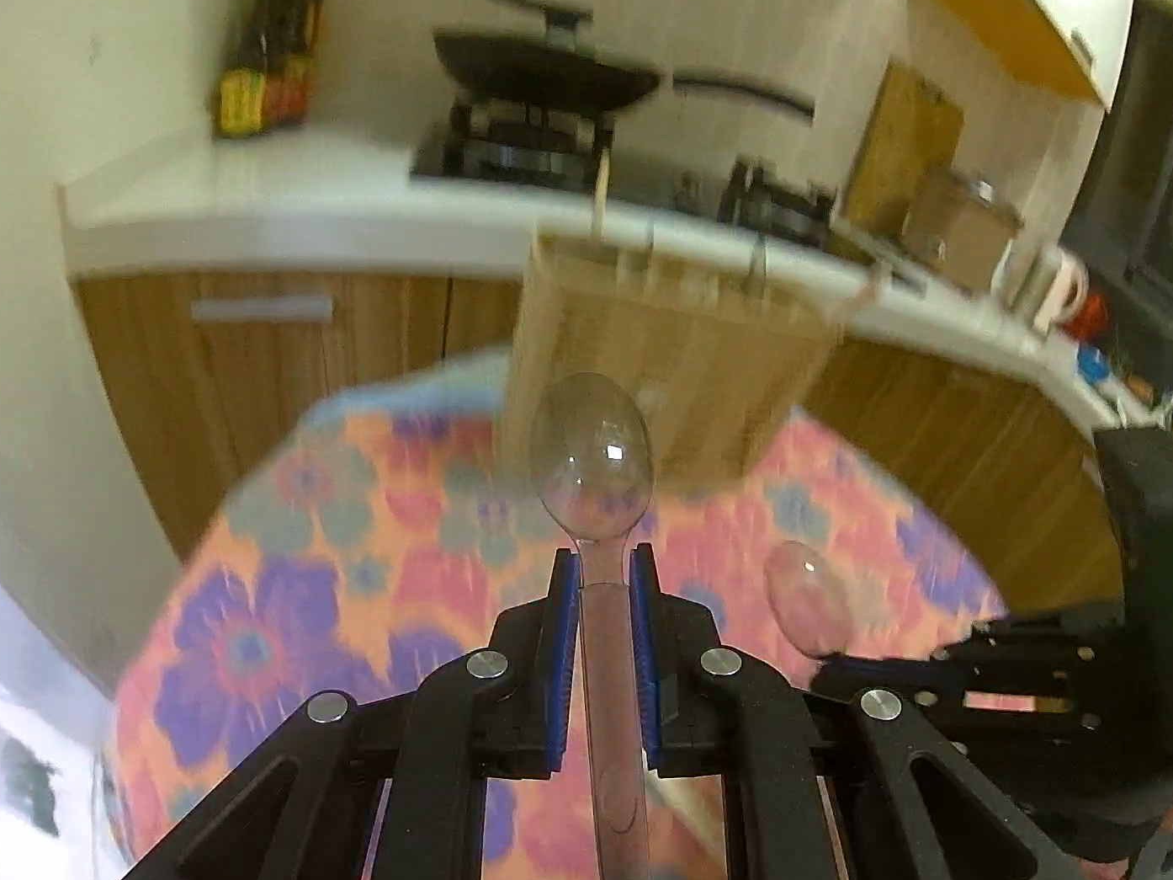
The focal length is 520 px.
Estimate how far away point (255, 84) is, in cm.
45.3
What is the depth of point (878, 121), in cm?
92.9
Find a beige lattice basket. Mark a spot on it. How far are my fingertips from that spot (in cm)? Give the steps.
Where the fingertips would meet: pixel (605, 572), depth ≈ 13.1 cm
Beige lattice basket: pixel (716, 351), depth ≈ 27.9 cm
Ahead = object depth − fingertip depth = 27.9 − 13.1 = 14.8 cm
Right of the fingertips ≈ 6.1 cm
Down from the fingertips ≈ -8.2 cm
Total distance = √(ahead² + right² + down²) = √(14.8² + 6.1² + (-8.2)²) = 18.0 cm
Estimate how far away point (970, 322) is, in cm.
67.5
